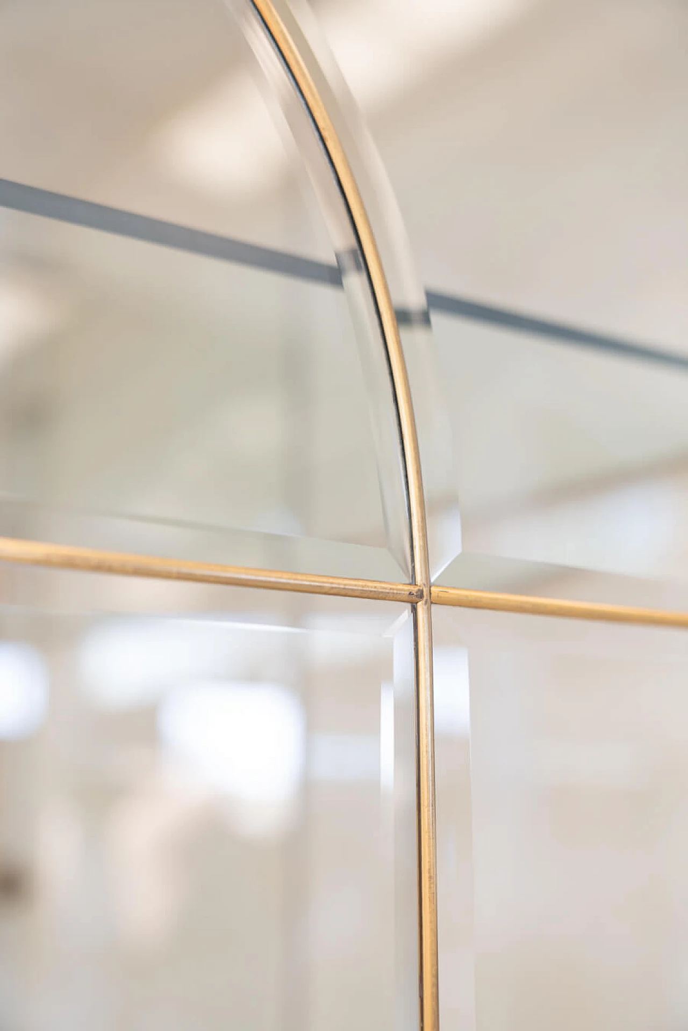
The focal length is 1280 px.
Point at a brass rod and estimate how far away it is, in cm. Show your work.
Location: (409, 484)
Endpoints: (265, 0), (438, 1025)
Apparent size = √((438 − 265)² + (1025 − 0)²) = 1039 px
Physical size ≈ 33.0 cm
Distance = focal length × physical size ÷ apparent size = 1280 × 33.0 ÷ 1039 = 40.7 cm
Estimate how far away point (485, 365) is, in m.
0.438
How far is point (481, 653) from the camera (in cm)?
41.1
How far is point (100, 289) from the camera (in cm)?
38.2
